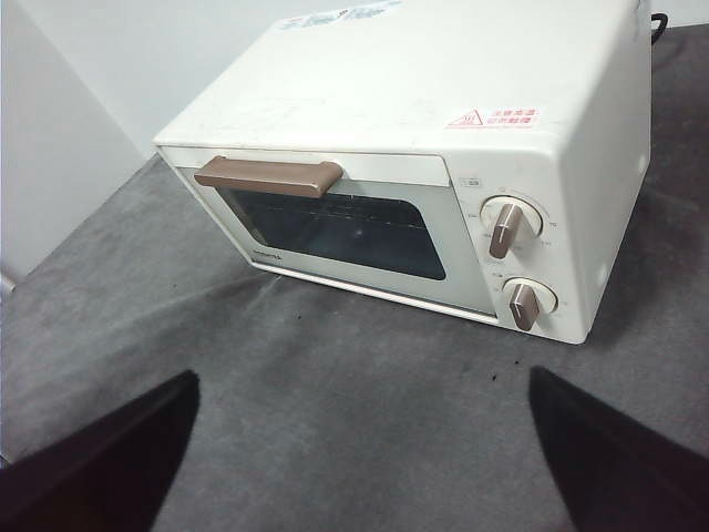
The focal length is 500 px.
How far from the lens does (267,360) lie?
0.497m

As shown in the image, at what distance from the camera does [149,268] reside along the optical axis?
0.687m

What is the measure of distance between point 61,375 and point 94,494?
614mm

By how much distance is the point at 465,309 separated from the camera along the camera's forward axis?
0.412 m

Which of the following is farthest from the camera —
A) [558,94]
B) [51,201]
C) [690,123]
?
[51,201]

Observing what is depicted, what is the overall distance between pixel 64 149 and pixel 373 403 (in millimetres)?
1304

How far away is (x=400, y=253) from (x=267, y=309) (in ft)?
0.684

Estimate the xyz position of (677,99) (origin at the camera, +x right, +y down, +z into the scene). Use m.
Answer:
(0.331, -0.174, 0.528)

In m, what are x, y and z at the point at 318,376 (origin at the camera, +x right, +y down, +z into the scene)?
(-0.042, 0.104, 0.462)

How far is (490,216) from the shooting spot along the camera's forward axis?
0.978ft

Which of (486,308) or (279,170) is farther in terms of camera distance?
(486,308)

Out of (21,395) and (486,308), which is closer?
(486,308)

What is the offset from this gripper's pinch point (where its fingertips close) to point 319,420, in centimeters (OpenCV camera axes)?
(-3.9, 10.5, 30.7)

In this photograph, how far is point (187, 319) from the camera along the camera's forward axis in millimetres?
585

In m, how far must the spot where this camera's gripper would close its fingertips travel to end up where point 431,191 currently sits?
0.209

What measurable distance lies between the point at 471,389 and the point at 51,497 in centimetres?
35.7

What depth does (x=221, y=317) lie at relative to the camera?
0.565m

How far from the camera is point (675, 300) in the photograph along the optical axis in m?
0.384

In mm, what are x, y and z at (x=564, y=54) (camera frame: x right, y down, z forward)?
(117, -123, 293)

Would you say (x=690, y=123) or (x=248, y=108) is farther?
(x=690, y=123)

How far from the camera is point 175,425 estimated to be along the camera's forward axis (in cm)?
10.9

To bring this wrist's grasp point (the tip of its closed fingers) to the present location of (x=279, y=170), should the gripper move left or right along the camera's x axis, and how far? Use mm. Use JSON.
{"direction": "left", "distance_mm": 61}

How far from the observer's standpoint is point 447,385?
0.408 meters

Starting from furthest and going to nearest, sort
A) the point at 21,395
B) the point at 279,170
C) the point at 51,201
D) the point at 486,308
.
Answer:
the point at 51,201 → the point at 21,395 → the point at 486,308 → the point at 279,170

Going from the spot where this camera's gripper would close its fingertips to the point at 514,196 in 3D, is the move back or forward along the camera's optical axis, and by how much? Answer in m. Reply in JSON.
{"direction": "forward", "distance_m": 0.155}

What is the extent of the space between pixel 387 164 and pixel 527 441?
219mm

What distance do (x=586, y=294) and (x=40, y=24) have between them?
1424 mm
